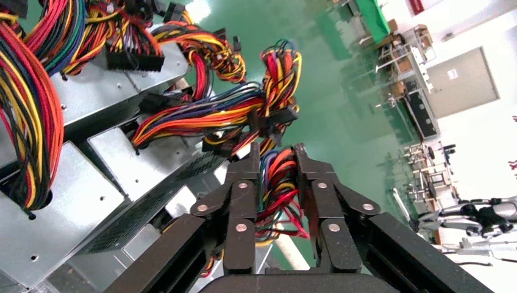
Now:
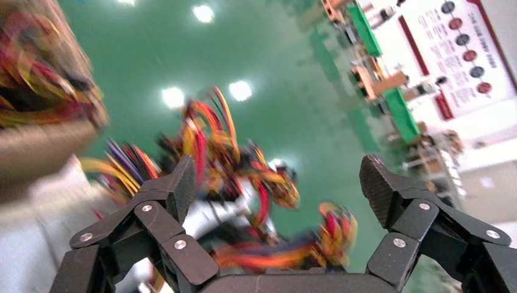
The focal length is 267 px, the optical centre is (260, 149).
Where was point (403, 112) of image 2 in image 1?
[372, 10]
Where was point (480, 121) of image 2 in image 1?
[449, 10]
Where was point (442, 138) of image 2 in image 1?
[413, 35]
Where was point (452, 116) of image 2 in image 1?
[422, 9]
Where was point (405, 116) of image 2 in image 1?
[375, 14]
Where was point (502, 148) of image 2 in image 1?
[469, 36]
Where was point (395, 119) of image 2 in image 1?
[365, 20]
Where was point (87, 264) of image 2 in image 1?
on the gripper
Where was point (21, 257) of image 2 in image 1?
out of view
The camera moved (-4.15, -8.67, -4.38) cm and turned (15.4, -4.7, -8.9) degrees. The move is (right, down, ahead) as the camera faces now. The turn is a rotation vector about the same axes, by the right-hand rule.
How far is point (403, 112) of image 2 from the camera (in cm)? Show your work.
Same point in image 1: (372, 10)
Lens distortion: small
Corrected for the turn = (372, 10) rotated by (-15.4, 4.7, 8.9) degrees = (402, 107)
Disparity in y = 107 - 112 = -5 px, too small to triangulate
Depth by eye ≈ 412.3 cm
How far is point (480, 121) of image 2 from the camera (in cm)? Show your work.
Same point in image 1: (449, 10)
Lens distortion: small
Corrected for the turn = (449, 10) rotated by (-15.4, 4.7, 8.9) degrees = (480, 116)
Disparity in y = 116 - 121 = -5 px, too small to triangulate
Depth by eye ≈ 439.2 cm
